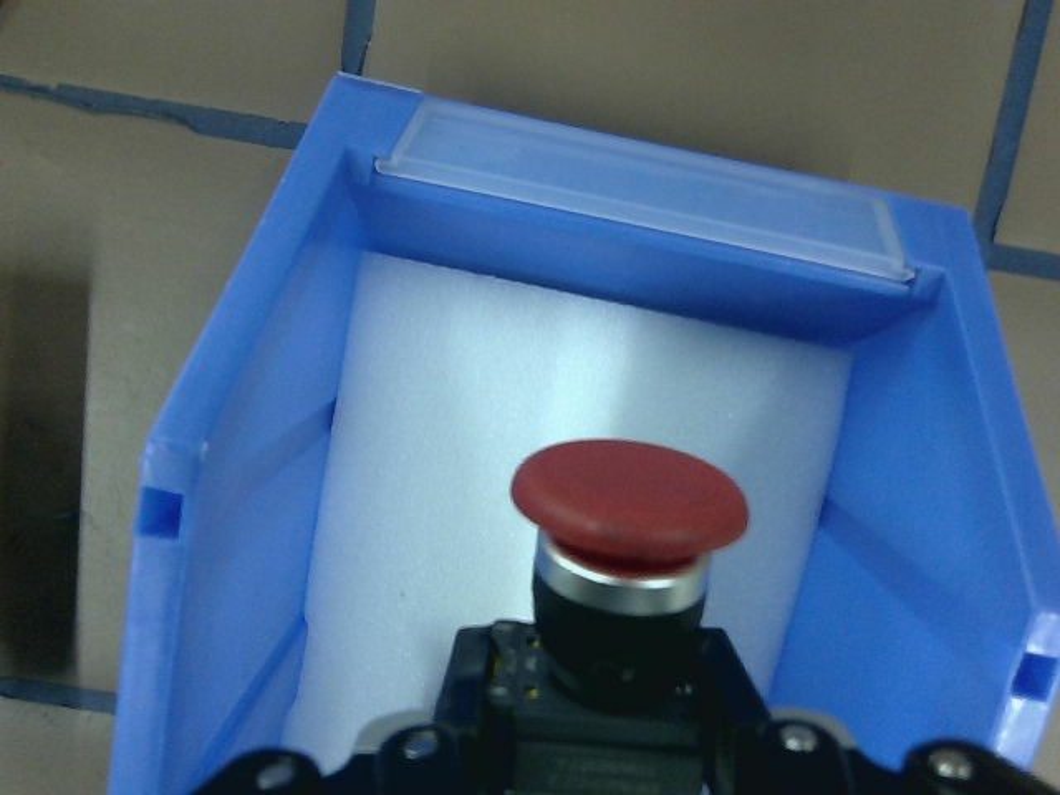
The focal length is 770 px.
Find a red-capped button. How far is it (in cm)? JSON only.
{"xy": [635, 509], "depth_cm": 13.1}
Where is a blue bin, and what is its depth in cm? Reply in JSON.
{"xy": [921, 638], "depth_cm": 20.7}
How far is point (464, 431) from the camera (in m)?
0.27
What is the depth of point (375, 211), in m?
0.23
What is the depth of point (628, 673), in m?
0.13
